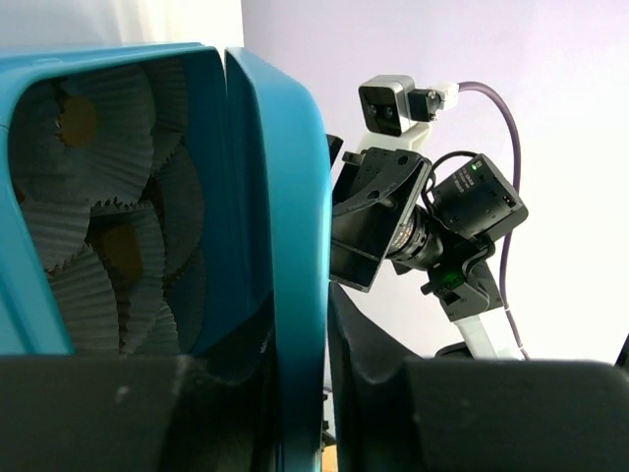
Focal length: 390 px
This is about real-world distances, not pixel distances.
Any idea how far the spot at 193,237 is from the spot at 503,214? roughly 25.1 centimeters
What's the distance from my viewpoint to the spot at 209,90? roughly 22.4 centimeters
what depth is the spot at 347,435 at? roughly 7.1 centimeters
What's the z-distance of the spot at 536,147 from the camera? roughly 75.9 centimeters
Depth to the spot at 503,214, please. roughly 32.5 centimeters
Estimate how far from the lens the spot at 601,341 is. roughly 97.3 centimeters
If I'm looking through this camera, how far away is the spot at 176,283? roughly 23.4 centimeters
